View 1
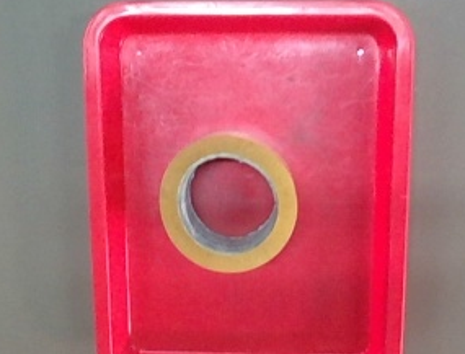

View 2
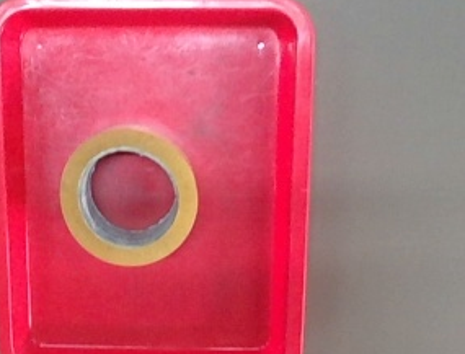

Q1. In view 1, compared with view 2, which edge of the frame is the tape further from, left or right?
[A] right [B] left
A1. B

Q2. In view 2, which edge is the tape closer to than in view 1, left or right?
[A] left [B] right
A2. A

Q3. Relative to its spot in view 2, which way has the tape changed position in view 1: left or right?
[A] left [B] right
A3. B

